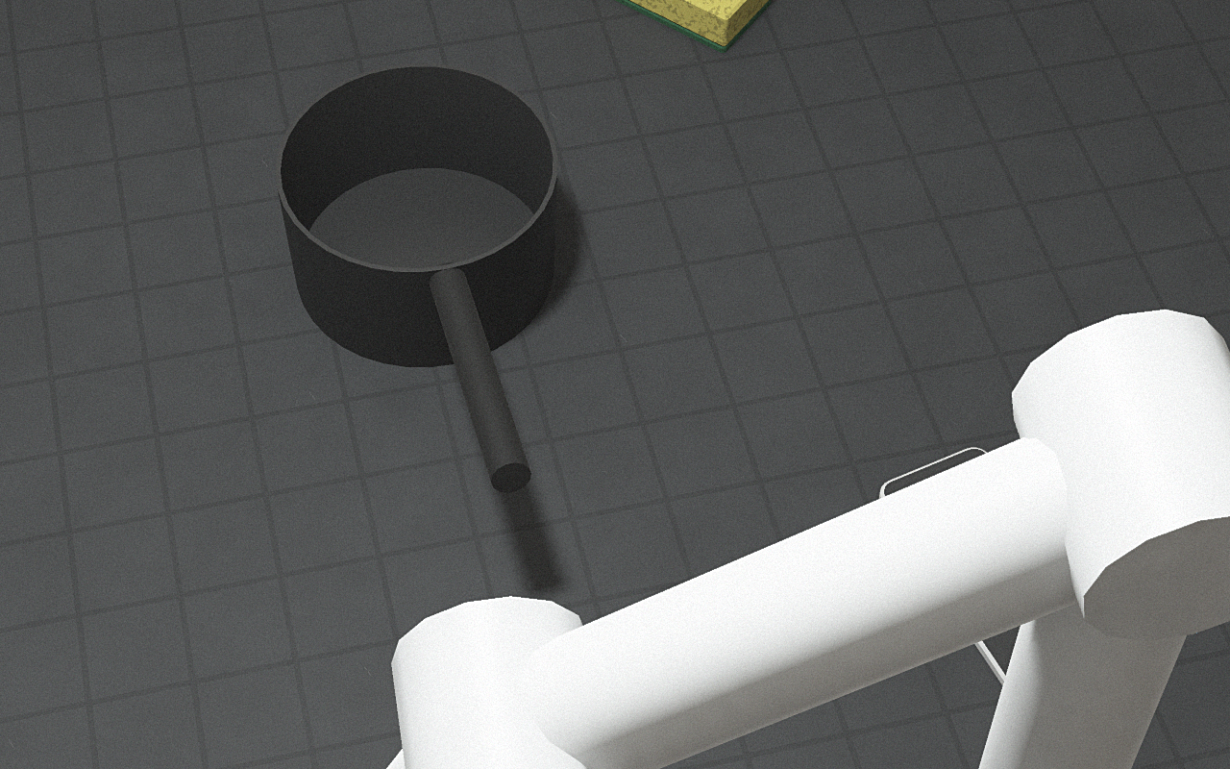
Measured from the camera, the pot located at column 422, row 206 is 5 feet away.
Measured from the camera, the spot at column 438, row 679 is 2 feet away.
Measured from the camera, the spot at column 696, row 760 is 4 feet away.
